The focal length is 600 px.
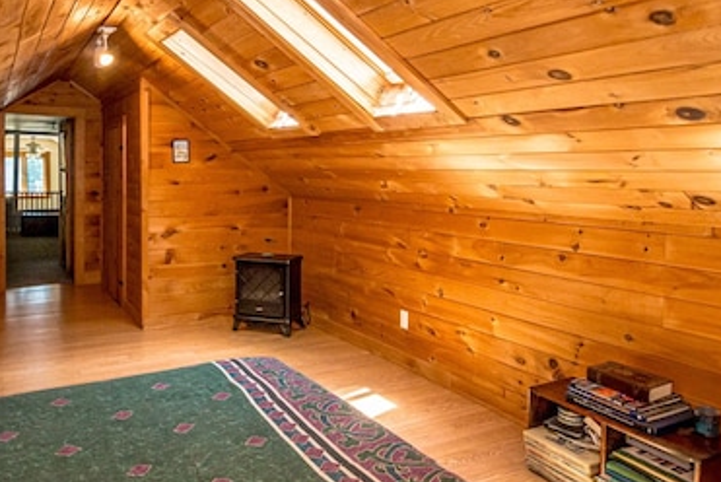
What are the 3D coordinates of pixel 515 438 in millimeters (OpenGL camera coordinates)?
(795, -1023, -3413)

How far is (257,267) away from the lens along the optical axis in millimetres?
5132

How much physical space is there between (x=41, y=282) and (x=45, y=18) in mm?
5390

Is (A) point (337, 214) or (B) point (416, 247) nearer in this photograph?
(B) point (416, 247)

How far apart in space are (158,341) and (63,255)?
410 centimetres

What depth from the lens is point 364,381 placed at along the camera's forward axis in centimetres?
413

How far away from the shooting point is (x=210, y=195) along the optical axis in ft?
17.2

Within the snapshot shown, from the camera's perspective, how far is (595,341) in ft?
10.5

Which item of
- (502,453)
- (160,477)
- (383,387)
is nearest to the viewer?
(160,477)

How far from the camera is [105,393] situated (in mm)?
3615

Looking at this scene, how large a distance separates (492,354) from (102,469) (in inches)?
87.5

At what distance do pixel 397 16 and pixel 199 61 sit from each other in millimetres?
2248

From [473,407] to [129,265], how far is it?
3451 millimetres

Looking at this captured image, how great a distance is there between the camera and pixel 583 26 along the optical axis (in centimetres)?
180

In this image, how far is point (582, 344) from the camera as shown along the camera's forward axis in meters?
3.26

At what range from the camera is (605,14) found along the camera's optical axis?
5.67 ft

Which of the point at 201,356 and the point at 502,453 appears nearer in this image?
the point at 502,453

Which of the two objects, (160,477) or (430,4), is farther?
(160,477)

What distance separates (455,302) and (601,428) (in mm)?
1312

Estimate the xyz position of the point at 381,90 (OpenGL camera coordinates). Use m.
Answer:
(0.10, 0.80, -3.17)

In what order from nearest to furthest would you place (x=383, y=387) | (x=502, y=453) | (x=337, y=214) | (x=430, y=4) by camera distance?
(x=430, y=4) < (x=502, y=453) < (x=383, y=387) < (x=337, y=214)

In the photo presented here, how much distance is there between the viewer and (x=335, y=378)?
13.7 ft

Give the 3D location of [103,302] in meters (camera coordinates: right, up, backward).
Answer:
(-2.68, -0.64, -6.09)
